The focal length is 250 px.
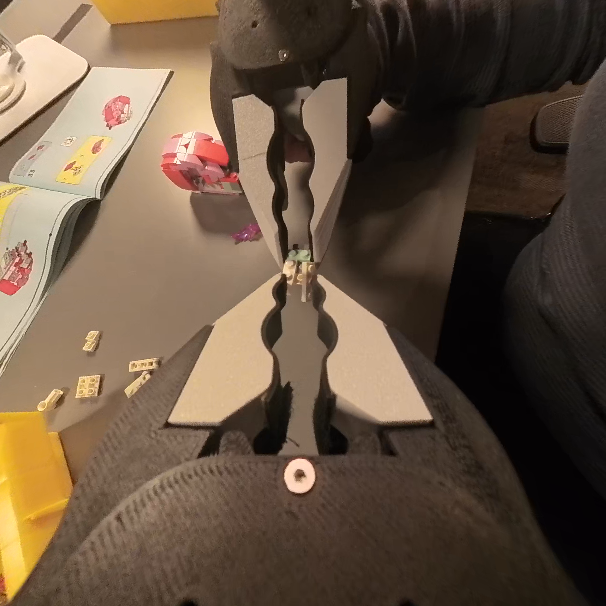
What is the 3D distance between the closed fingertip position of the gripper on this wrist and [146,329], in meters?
0.15

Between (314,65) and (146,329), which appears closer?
(314,65)

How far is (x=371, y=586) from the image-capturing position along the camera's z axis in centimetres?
3.8

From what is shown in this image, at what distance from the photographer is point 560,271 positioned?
0.20 metres

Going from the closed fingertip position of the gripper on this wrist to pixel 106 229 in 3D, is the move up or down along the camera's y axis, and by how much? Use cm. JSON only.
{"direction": "up", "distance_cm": 5.8}

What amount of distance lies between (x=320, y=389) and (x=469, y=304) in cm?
21.5

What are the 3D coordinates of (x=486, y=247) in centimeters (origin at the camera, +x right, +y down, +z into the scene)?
(22.3, -6.7, 30.9)

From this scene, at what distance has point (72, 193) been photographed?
0.27 metres

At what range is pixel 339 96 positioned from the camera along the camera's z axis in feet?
0.45

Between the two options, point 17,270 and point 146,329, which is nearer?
point 146,329

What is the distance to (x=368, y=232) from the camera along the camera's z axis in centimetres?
22.0

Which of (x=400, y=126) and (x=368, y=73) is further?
(x=400, y=126)

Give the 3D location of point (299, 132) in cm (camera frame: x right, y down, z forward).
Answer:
(-0.3, -12.1, 18.0)

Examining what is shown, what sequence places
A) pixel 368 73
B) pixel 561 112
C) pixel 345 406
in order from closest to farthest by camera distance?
pixel 345 406, pixel 368 73, pixel 561 112

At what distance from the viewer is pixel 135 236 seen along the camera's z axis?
248mm

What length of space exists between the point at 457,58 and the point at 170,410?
1.023 ft

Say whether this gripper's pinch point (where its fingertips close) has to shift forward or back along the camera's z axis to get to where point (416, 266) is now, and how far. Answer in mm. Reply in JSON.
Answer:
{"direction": "forward", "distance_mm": 53}

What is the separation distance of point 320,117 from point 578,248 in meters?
0.21

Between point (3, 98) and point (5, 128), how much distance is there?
0.159 feet

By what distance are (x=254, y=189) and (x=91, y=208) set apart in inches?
8.82

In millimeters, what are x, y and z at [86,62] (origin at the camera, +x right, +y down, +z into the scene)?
(-291, -324, 342)

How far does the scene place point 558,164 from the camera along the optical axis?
95.6 centimetres

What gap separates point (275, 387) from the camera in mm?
74

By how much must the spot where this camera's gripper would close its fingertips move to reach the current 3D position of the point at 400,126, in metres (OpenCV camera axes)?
(0.095, -0.159, 0.098)

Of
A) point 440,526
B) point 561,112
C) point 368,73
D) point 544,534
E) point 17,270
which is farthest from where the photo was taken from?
point 561,112

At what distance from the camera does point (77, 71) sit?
338 mm
